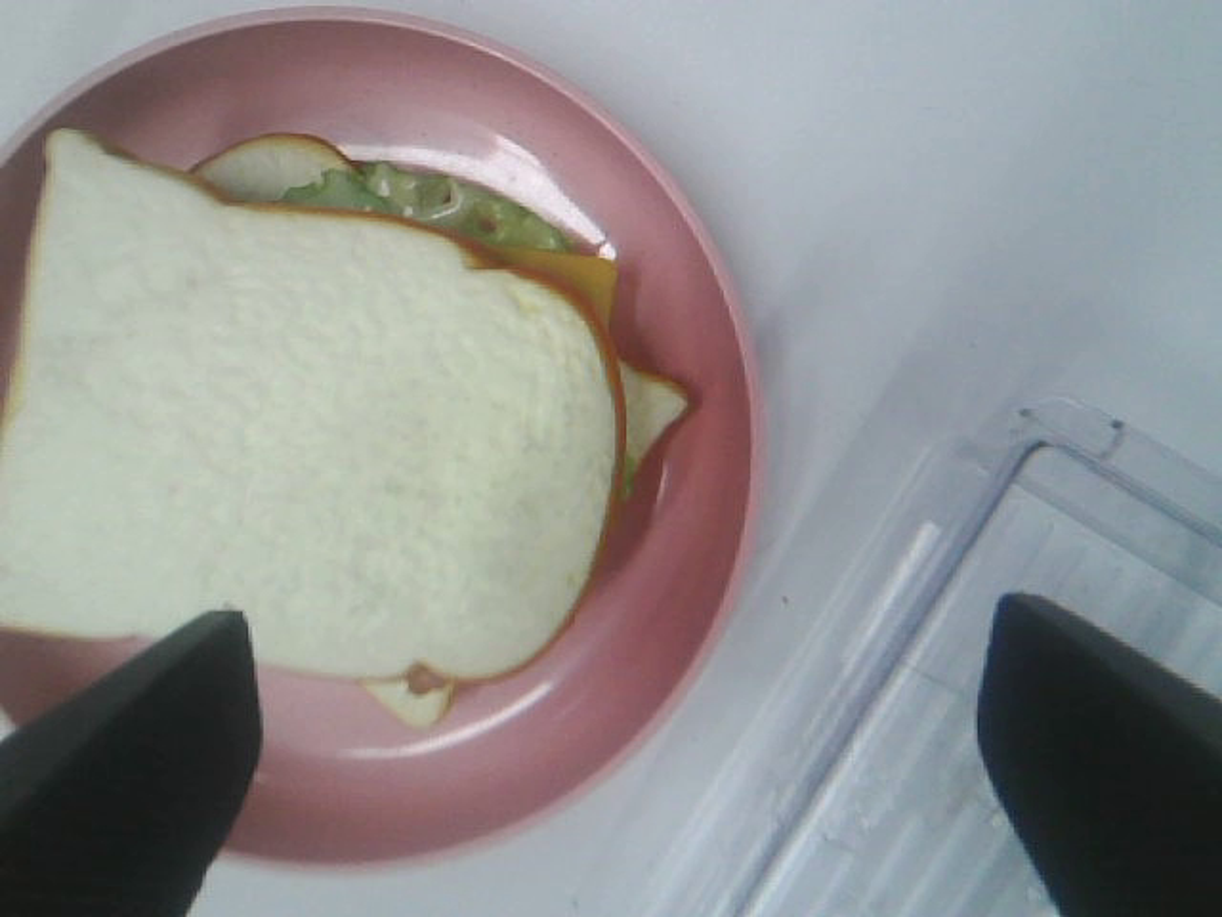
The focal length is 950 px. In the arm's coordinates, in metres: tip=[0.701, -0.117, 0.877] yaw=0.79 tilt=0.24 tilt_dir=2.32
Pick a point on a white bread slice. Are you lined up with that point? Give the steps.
White bread slice: at (346, 434)
Where the gripper would land: (598, 511)
Error right in the picture ~ -0.054 m
Error up in the picture ~ 0.018 m
Picture right, in the arm's axes = (cos(yaw), sin(yaw)) = (cos(0.79), sin(0.79)) = (0.704, 0.710)
Picture up, in the arm's axes = (-sin(yaw), cos(yaw)) = (-0.710, 0.704)
Move = error right * picture right + error up * picture up = -0.054 * (0.704, 0.710) + 0.018 * (-0.710, 0.704) = (-0.051, -0.026) m
New position = tip + move = (0.701, -0.117) + (-0.051, -0.026) = (0.650, -0.143) m
Distance to move = sqrt((-0.051)**2 + (-0.026)**2) = 0.057 m
Lined up (within 0.02 m)? 0.057 >= 0.02, so no
